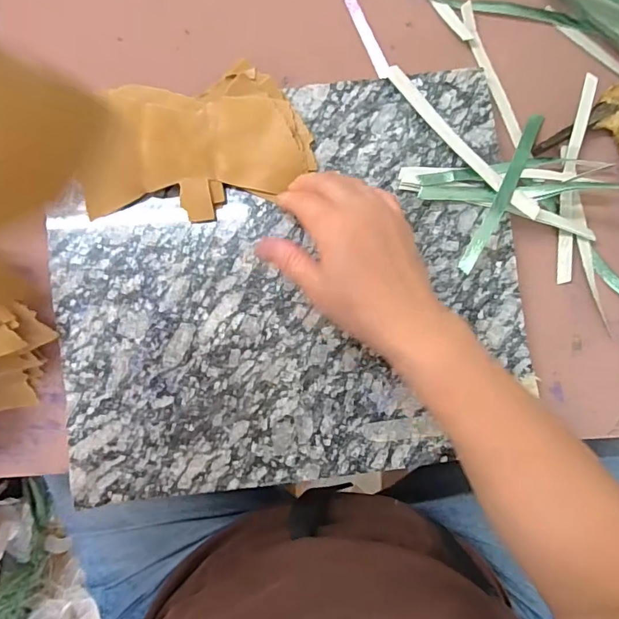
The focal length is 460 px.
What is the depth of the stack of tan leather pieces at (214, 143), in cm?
34.4
